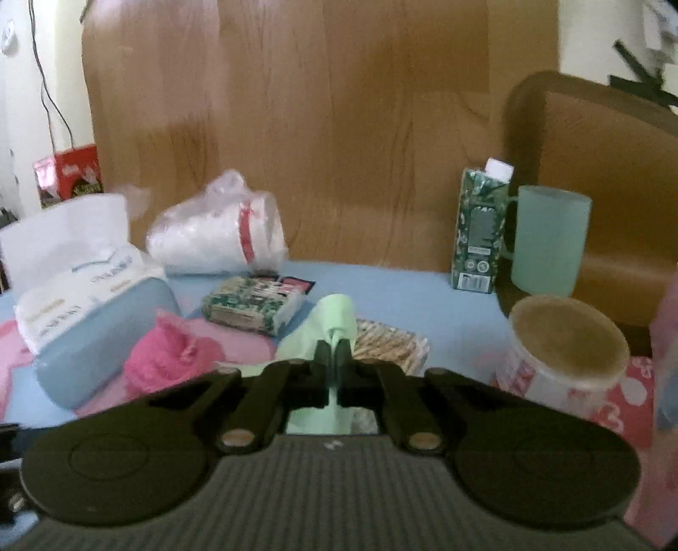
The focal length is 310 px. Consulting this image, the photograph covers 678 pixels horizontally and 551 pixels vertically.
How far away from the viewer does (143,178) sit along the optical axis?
1.510 ft

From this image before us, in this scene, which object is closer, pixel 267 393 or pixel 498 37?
pixel 267 393

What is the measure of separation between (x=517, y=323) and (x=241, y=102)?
1.270 feet

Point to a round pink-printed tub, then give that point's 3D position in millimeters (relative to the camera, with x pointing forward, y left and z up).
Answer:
(564, 352), at (127, -121, -42)

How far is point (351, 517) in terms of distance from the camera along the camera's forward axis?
0.037 metres

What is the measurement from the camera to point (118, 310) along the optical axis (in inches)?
7.96

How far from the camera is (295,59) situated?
12.18 inches

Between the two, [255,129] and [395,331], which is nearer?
[395,331]

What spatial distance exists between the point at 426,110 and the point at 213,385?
1.084 ft

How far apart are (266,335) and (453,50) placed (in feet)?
1.091

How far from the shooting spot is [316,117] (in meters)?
0.340

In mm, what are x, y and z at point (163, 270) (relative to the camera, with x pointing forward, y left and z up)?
(271, 159, 1)

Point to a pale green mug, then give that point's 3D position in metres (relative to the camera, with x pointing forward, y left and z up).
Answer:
[549, 242], at (0.247, -0.207, 0.027)

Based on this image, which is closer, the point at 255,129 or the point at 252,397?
the point at 252,397

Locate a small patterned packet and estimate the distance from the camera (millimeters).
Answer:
(254, 305), 240 millimeters

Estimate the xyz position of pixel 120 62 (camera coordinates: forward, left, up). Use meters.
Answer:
(0.364, 0.361, 0.359)

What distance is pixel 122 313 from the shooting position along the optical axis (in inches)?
8.02

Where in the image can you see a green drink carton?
(479, 229)

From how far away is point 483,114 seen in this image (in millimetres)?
281

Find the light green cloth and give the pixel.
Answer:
(335,326)

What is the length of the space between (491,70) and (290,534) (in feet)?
1.226

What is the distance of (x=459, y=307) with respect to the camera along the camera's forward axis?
0.873ft
